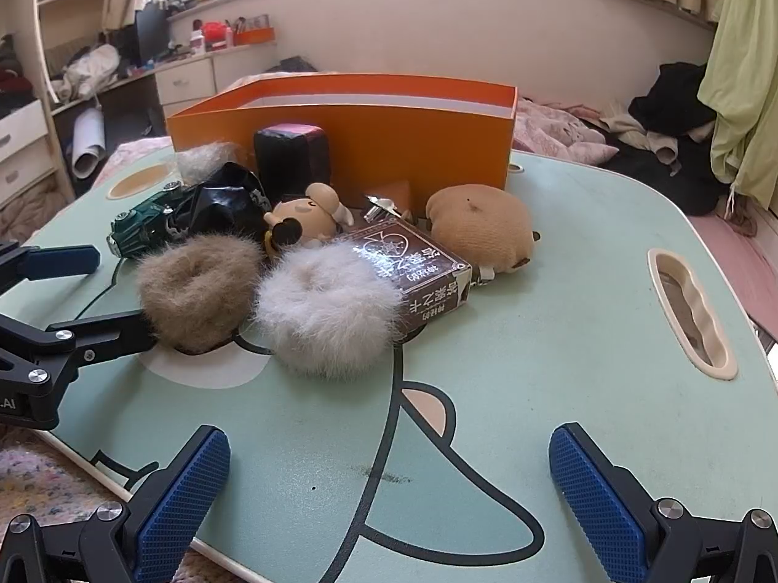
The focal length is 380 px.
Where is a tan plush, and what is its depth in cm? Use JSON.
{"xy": [478, 228], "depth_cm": 15.9}
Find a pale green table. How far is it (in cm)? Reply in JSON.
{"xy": [543, 332], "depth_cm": 14.9}
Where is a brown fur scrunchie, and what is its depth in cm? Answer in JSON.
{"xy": [198, 287], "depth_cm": 13.3}
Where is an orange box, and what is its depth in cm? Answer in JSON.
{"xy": [377, 140], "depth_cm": 19.0}
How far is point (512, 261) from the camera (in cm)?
16.3
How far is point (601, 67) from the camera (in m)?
0.969
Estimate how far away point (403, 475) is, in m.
0.107
